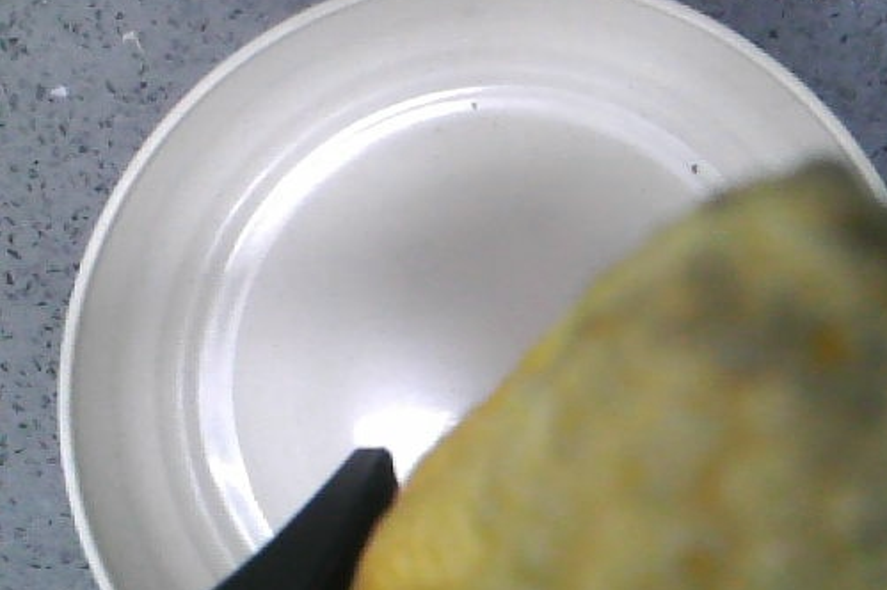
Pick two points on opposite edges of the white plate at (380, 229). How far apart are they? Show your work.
Real span ≈ 17.1 cm
Edges: (61, 419), (723, 27)
Apparent span = √((723 − 61)² + (419 − 27)²) = 769 px
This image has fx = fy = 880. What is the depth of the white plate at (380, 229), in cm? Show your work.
Depth = focal length × real span ÷ apparent span = 880 × 17.1 ÷ 769 = 19.6 cm
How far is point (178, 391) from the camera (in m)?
0.210
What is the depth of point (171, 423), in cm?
21.0
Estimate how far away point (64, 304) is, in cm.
21.9
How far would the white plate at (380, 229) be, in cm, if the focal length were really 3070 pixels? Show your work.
Depth = focal length × real span ÷ apparent span = 3070 × 17.1 ÷ 769 = 68.3 cm
